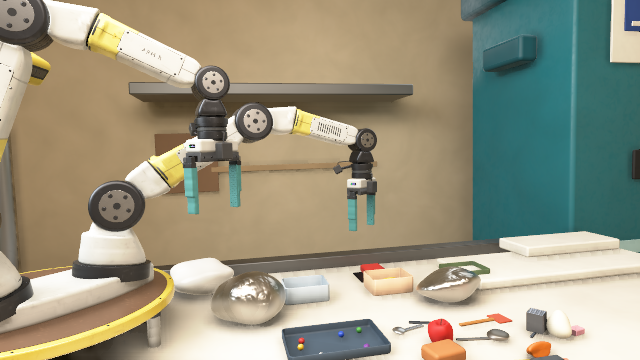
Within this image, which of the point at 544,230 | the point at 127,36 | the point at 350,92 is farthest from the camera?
the point at 350,92

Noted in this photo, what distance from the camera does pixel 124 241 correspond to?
3.083ft

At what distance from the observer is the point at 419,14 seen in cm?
307.1

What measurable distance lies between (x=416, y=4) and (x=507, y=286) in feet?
8.031

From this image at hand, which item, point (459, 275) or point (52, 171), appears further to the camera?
point (52, 171)

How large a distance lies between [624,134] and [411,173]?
59.24 inches

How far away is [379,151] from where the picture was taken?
10.095ft

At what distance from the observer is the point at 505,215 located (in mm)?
2175

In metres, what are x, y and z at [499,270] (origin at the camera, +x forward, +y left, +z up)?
(1.315, -0.576, -0.290)

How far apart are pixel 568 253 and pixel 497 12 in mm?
1339

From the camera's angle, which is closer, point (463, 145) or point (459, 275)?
point (459, 275)

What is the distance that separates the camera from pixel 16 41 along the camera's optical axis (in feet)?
2.322

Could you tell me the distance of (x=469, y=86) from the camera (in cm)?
319.7

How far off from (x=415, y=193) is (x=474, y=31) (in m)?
1.253

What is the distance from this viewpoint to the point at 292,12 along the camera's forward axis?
287.3 cm

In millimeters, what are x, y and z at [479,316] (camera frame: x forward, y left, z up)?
(1050, -408, -350)

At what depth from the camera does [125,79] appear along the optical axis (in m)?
2.677

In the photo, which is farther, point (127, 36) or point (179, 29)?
point (179, 29)

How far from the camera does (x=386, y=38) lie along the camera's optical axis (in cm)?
303.0

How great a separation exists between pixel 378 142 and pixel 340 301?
2029 millimetres

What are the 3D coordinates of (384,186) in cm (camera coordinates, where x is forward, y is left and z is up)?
(310.4, -48.8, -4.9)

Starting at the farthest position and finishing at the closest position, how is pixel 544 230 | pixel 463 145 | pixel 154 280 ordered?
1. pixel 463 145
2. pixel 544 230
3. pixel 154 280

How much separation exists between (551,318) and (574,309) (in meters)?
0.212
